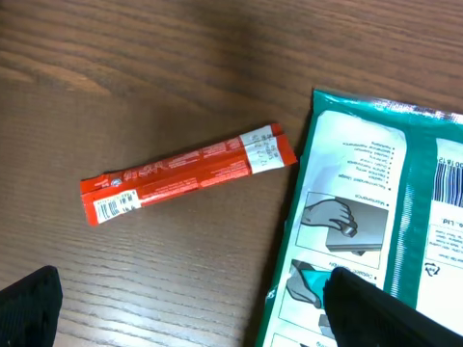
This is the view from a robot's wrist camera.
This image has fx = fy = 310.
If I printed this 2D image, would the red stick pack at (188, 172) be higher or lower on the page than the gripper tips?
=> The red stick pack at (188, 172) is higher in the 2D image.
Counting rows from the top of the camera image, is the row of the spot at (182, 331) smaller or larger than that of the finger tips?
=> The row number is larger for the spot at (182, 331).
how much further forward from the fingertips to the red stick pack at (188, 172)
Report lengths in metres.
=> Estimated 0.135 metres.
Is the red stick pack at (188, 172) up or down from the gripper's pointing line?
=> You'd move down.
